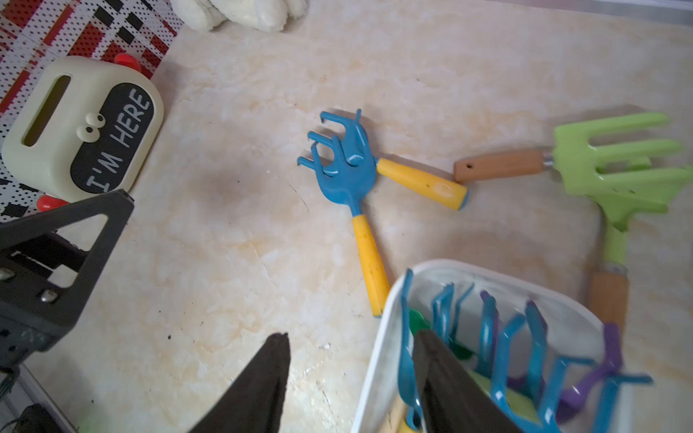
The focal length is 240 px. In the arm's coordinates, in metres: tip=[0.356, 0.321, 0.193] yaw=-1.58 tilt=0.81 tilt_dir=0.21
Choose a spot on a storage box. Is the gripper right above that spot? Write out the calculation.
Storage box: pixel (449, 264)
Where the gripper would land: (380, 325)
Offset right in the image ≈ 0.059 m
Offset up in the image ≈ 0.045 m
Image right, in the arm's axes = (cos(yaw), sin(yaw)) = (cos(-1.58), sin(-1.58)) = (-0.009, -1.000)
Image up, in the arm's axes = (-sin(yaw), cos(yaw)) = (1.000, -0.009)
Move = offset right × image right + offset up × image up = 0.059 × (-0.009, -1.000) + 0.045 × (1.000, -0.009) = (0.044, -0.059) m
Goal = tip + move = (0.356, 0.321) + (0.044, -0.059) = (0.400, 0.262) m
Length of the move = √(0.044² + (-0.059)²) = 0.074 m
Lined up (within 0.02 m)? 0.074 ≥ 0.02, so no
